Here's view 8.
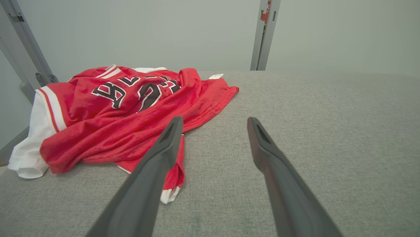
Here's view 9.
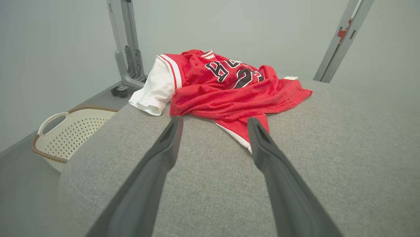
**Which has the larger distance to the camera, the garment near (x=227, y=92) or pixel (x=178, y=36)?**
pixel (x=178, y=36)

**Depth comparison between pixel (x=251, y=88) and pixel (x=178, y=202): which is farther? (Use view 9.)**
pixel (x=251, y=88)

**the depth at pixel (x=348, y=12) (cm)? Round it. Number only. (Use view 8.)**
64

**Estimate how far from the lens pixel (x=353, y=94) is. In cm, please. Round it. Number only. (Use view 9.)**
40

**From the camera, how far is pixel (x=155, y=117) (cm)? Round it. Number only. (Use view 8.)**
24

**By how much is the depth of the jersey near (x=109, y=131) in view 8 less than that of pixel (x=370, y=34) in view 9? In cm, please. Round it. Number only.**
39

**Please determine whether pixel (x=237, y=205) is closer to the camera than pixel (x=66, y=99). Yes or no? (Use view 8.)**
yes

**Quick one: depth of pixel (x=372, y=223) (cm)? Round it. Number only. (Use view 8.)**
16

